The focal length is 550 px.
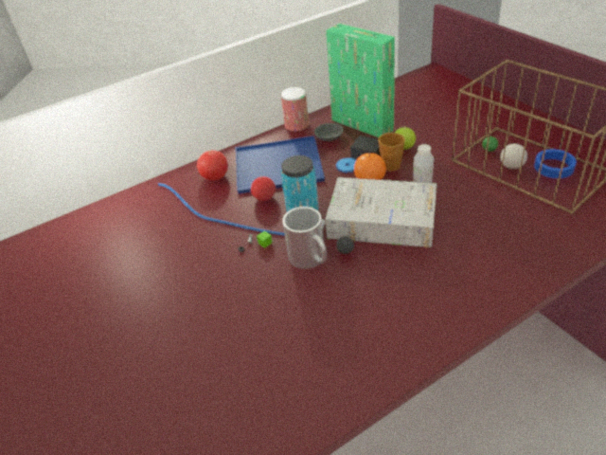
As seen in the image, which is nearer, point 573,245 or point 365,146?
point 573,245

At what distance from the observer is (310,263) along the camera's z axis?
1.202m

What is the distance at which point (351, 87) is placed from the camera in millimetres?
1542

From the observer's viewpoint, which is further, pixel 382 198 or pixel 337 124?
pixel 337 124

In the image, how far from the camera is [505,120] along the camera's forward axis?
62.21 inches

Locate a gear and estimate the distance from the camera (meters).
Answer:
(345, 162), 1.487 meters

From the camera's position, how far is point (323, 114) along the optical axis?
1.706 metres

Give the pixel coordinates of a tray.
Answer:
(271, 160)

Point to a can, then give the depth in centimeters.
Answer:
(294, 109), 159.1 centimeters

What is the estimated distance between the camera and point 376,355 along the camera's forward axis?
1.022 m

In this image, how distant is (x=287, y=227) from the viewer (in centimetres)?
115.2

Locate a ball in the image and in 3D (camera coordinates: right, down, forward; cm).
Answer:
[513,155], at (52.4, -17.8, 136.6)

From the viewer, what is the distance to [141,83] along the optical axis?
1592mm

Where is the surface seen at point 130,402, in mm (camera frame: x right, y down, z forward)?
(-314, 318, 998)

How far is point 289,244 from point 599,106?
0.916m

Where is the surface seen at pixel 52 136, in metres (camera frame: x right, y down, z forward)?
(-0.698, -0.255, 1.531)

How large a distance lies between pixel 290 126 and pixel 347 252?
56.6 cm

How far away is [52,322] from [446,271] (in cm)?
84.1

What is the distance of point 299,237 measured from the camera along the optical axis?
114.9 cm

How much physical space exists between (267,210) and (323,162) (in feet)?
0.790

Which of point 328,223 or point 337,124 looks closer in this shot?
point 328,223
